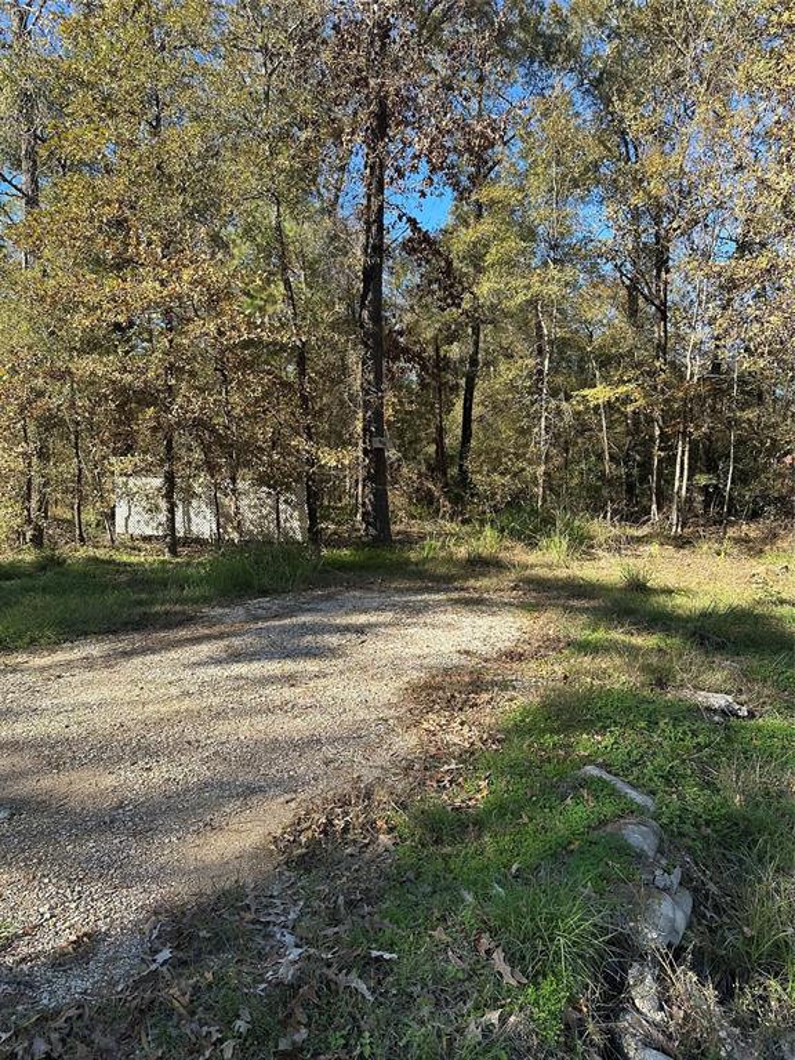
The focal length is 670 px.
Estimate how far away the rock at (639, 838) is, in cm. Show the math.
Opposite edges: (622, 821), (656, 856)
Physical span ≈ 16.1 cm
Span in pixels = √((656 - 622)² + (856 - 821)²) = 49 px
Depth = focal length · physical span / span in pixels = 670 · 16.1 / 49 = 220.1 cm
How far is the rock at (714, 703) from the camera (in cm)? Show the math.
Opposite edges: (683, 696), (752, 710)
Physical span ≈ 35.0 cm
Span in pixels = √((752 - 683)² + (710 - 696)²) = 70 px
Depth = focal length · physical span / span in pixels = 670 · 35.0 / 70 = 335.0 cm
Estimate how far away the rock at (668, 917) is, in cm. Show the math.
Opposite edges: (665, 891), (665, 949)
Physical span ≈ 16.5 cm
Span in pixels = 949 - 891 = 58 px
Depth = focal length · physical span / span in pixels = 670 · 16.5 / 58 = 190.6 cm
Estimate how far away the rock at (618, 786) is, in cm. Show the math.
Opposite edges: (582, 766), (655, 808)
Physical span ≈ 31.4 cm
Span in pixels = √((655 - 582)² + (808 - 766)²) = 84 px
Depth = focal length · physical span / span in pixels = 670 · 31.4 / 84 = 250.5 cm
